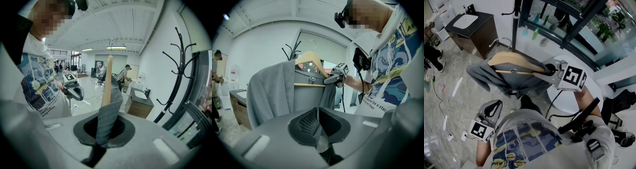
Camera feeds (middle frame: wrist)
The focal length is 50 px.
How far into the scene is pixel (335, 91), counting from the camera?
approx. 329 mm
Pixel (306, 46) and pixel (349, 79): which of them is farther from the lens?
pixel (306, 46)
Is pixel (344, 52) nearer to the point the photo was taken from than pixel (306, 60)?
nope
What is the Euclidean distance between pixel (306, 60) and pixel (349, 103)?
approx. 1599 mm
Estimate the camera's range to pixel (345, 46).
approx. 1320 mm
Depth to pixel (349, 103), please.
approx. 1280 mm
